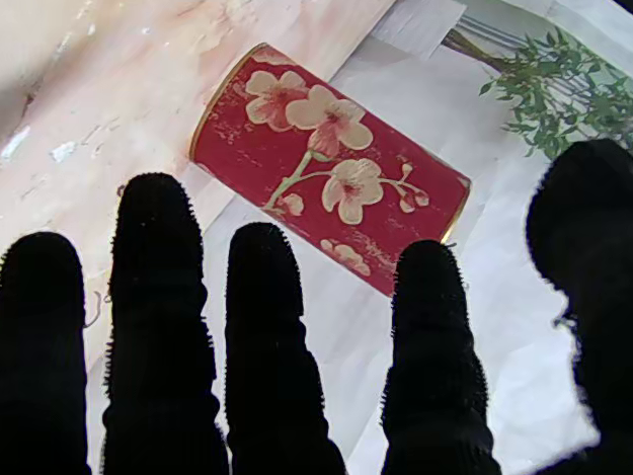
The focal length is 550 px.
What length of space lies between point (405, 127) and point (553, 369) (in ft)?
1.223

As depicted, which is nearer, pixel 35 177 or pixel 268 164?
pixel 35 177

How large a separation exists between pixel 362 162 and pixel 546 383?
16.33 inches

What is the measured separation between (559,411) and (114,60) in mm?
592

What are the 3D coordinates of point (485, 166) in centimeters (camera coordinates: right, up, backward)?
(23.0, 9.8, -79.7)

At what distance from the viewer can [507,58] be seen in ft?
3.047

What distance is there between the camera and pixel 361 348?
594 mm

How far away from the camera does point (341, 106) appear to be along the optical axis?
14.38 inches

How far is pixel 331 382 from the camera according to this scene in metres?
0.562

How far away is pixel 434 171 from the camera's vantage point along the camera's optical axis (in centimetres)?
35.9

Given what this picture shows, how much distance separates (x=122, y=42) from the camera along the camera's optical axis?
209 mm

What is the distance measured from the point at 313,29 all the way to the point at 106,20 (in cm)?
35.0

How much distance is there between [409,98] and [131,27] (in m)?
0.682

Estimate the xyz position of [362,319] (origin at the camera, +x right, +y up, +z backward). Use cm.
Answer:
(4.8, -9.0, -61.7)

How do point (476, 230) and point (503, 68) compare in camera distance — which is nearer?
point (476, 230)

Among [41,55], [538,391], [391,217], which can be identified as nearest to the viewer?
[41,55]

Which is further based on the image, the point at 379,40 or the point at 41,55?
the point at 379,40

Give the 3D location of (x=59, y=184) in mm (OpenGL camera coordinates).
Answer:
(-111, 23, -228)

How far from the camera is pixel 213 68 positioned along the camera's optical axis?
12.67 inches

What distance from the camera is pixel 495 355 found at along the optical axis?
635 mm

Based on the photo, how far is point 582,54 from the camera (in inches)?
37.96

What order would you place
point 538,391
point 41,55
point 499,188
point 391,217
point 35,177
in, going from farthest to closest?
point 499,188 > point 538,391 > point 391,217 > point 35,177 > point 41,55
